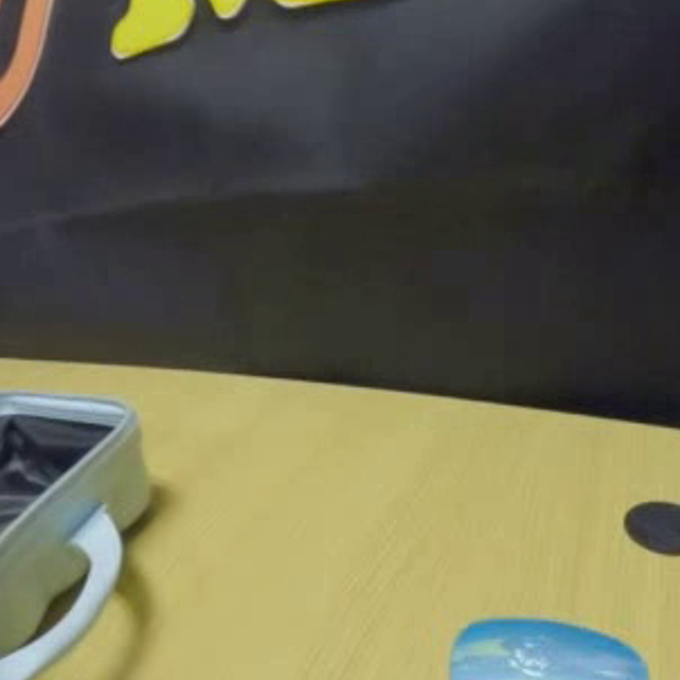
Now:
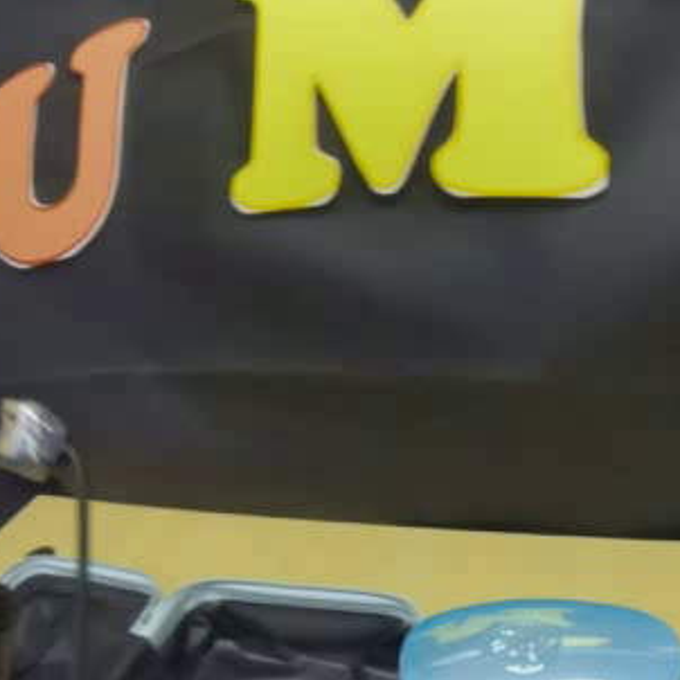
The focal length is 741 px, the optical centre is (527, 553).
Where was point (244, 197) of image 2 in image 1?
[120, 44]
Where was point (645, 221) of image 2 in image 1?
[481, 3]
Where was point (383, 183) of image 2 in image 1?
[227, 7]
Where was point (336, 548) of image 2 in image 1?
[159, 386]
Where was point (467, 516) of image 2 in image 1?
[303, 359]
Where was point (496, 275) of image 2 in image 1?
[322, 91]
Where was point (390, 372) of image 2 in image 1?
[222, 201]
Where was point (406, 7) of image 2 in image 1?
out of view
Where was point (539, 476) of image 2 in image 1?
[373, 311]
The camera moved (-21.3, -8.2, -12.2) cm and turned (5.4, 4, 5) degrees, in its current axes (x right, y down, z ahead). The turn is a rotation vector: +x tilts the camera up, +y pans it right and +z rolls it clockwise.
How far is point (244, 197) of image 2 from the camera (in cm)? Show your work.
Same point in image 1: (120, 44)
Lens distortion: too large to triangulate
Depth ≈ 60.2 cm
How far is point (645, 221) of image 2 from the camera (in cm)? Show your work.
Same point in image 1: (481, 3)
Lens distortion: too large to triangulate
Depth ≈ 59.2 cm
